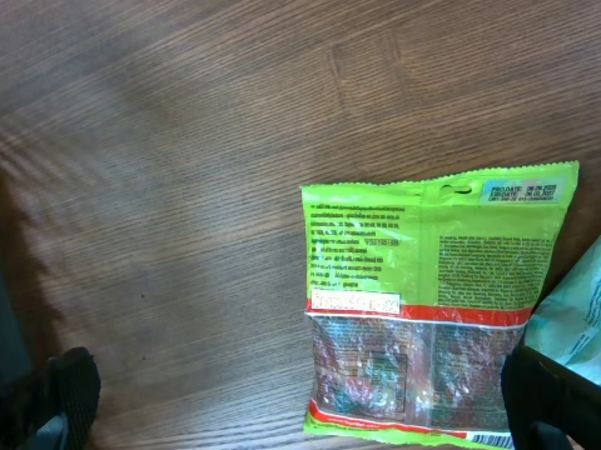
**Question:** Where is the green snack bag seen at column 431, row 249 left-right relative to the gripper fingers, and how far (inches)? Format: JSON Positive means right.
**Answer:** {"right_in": 2.7}

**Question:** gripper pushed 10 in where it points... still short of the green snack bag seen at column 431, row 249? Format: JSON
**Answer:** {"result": false}

